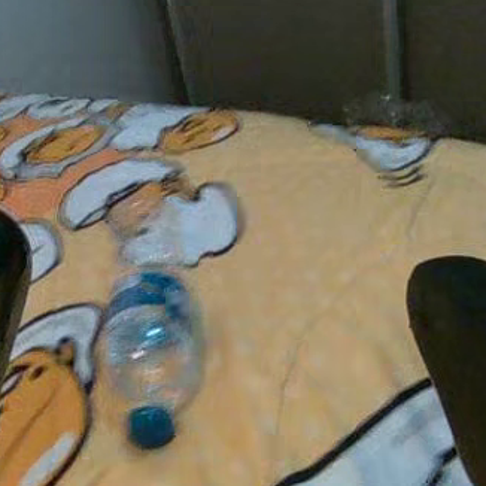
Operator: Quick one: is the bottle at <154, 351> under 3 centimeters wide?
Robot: no
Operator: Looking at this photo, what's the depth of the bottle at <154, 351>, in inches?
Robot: roughly 15.6 inches
